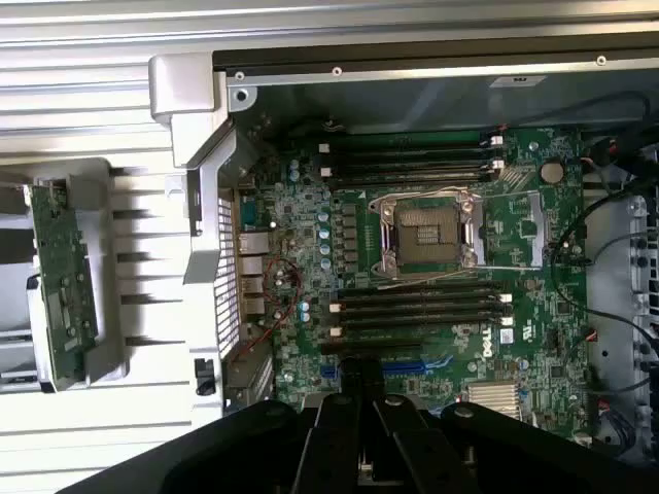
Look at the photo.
Distance (the surface at (49,73), the ram @ (62,283)) - 204 mm
farther from camera (the surface at (150,255) vs the ram @ (62,283)) - the surface at (150,255)
Distance (the surface at (195,376), the processor socket @ (427,235)) - 229 mm
estimated 3D distance, the surface at (430,180) to the surface at (358,242) - 83 mm
distance from camera to the processor socket @ (427,235) - 357 mm
